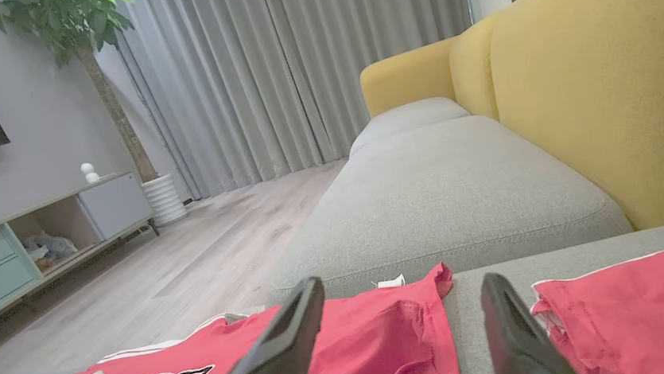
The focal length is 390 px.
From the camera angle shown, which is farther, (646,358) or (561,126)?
(561,126)

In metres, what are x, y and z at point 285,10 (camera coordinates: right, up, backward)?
(-0.348, 1.402, -3.545)

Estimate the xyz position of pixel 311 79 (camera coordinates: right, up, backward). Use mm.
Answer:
(-157, 905, -3639)

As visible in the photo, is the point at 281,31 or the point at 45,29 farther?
the point at 281,31

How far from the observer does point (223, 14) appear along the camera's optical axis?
365.2 cm

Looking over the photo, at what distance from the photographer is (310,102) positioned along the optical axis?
3.690m

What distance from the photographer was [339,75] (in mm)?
3591

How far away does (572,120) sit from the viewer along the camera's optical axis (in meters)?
0.682

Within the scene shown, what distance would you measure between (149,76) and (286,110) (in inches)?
48.05

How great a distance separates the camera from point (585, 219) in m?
0.474

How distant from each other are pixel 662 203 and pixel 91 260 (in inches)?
130.45

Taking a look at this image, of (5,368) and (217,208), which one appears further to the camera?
(217,208)

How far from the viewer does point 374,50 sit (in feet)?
11.422

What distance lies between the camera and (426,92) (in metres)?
2.648

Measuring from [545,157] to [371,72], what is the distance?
7.227 ft

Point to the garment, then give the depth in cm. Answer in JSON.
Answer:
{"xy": [365, 368], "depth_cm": 21.9}

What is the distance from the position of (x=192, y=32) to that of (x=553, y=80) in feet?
11.523

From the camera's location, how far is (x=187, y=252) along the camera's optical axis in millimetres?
2326
